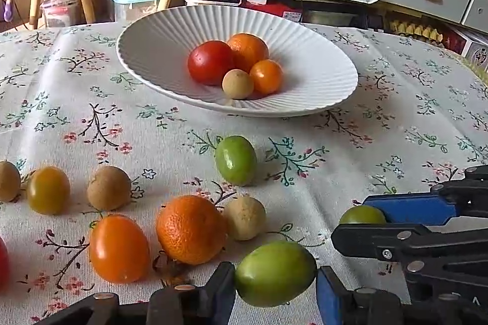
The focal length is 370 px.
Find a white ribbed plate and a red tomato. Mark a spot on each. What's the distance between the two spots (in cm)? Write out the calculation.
White ribbed plate: pixel (154, 47), depth ≈ 29.8 cm
Red tomato: pixel (212, 58), depth ≈ 29.0 cm
Offset in the image plane ≈ 5.7 cm
Depth offset = 29.8 - 29.0 = 0.8 cm
Straight-line distance = √(offset in the image plane² + depth offset²) = √(5.7² + 0.8²) = 5.8 cm
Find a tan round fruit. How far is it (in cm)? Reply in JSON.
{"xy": [109, 189], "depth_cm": 19.5}
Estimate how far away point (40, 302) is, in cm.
15.6
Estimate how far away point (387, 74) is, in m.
0.42
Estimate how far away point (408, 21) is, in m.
1.36
